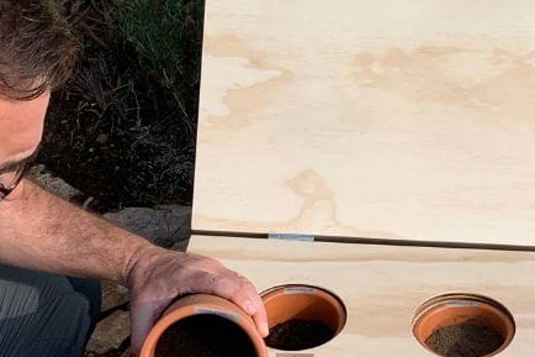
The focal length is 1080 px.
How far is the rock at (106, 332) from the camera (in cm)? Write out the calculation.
Endpoints: (91, 335), (130, 335)
True span ≈ 11.3 cm
Span in pixels = 130 - 91 = 39 px
Depth = focal length · true span / span in pixels = 1080 · 11.3 / 39 = 312.9 cm
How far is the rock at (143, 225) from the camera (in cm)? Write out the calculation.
Endpoints: (104, 216), (190, 216)
True span ≈ 25.8 cm
Span in pixels = 190 - 104 = 86 px
Depth = focal length · true span / span in pixels = 1080 · 25.8 / 86 = 324.0 cm
